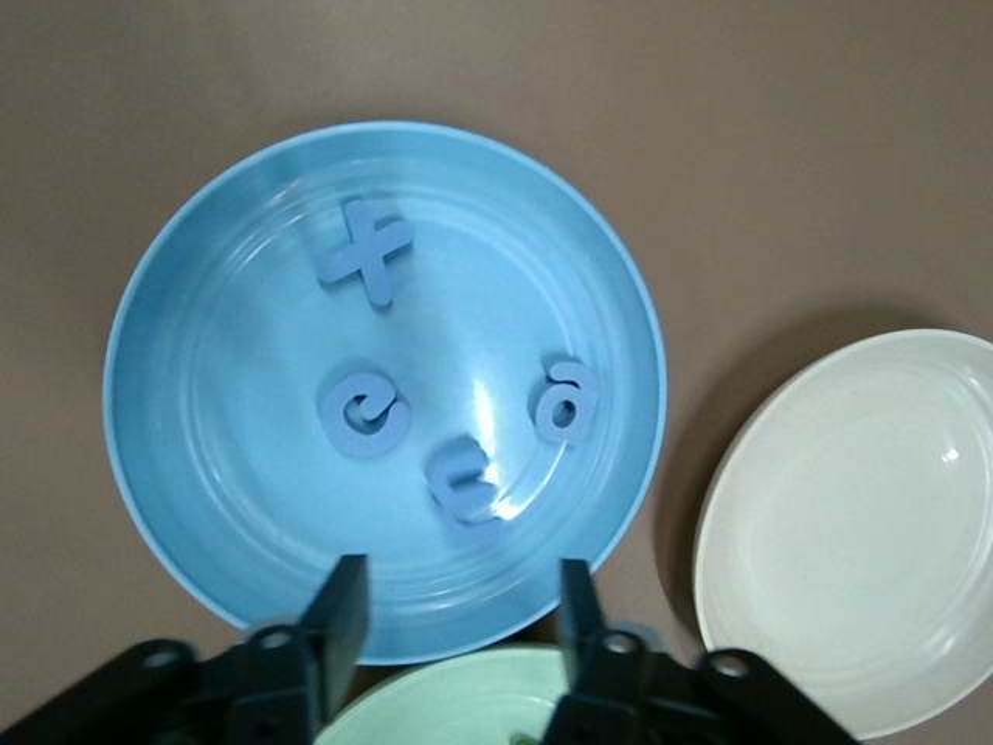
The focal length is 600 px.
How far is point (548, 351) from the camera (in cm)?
24.0
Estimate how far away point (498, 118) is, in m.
0.23
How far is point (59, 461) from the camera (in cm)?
21.8
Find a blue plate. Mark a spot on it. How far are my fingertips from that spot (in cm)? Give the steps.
Where the fingertips would meet: at (463, 606), depth ~ 16.4 cm
Blue plate: at (186, 466), depth ~ 21.2 cm
Ahead = object depth - fingertip depth = 21.2 - 16.4 = 4.8 cm
Right of the fingertips ~ -10.1 cm
Down from the fingertips ~ -3.1 cm
Distance = sqrt(ahead**2 + right**2 + down**2) = sqrt(4.8**2 + (-10.1)**2 + (-3.1)**2) = 11.6 cm
